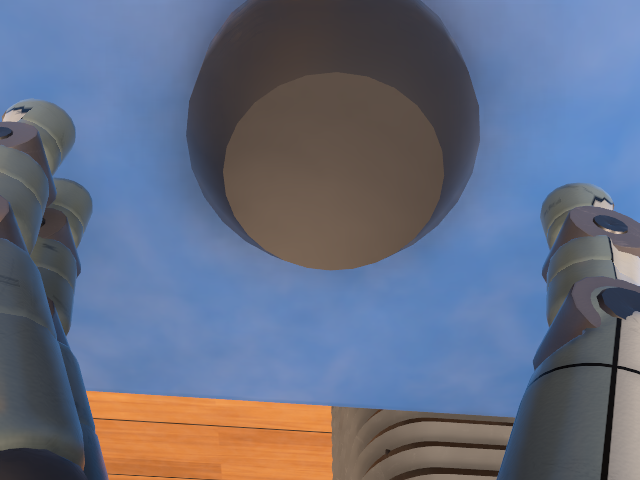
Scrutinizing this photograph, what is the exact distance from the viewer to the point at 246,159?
0.117m

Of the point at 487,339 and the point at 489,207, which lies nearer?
the point at 489,207

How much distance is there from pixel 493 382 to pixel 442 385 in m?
0.029

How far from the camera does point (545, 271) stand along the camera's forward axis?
0.116 meters

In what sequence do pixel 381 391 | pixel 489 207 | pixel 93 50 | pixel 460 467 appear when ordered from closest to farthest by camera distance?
pixel 93 50 → pixel 489 207 → pixel 381 391 → pixel 460 467

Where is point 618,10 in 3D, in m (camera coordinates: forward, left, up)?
(0.144, -0.098, 0.075)

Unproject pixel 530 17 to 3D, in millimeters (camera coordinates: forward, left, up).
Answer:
(146, -70, 74)

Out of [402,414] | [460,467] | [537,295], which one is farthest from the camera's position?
[402,414]

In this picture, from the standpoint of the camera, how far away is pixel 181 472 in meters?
1.774

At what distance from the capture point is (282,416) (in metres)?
1.543

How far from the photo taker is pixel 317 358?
246 mm

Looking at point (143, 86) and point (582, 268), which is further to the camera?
point (143, 86)

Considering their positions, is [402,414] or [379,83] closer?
[379,83]

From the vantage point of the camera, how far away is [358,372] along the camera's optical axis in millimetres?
252

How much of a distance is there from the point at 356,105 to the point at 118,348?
20.3 centimetres

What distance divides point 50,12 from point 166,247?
0.099 metres

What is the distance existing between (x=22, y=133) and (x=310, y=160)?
0.215ft

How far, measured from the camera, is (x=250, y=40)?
4.45 inches

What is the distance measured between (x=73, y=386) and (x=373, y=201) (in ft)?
0.272

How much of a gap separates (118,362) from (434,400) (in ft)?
0.610

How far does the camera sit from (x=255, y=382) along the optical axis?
0.259 metres

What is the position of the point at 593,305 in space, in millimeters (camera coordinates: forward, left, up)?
(80, -49, -12)

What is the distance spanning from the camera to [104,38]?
15.1cm
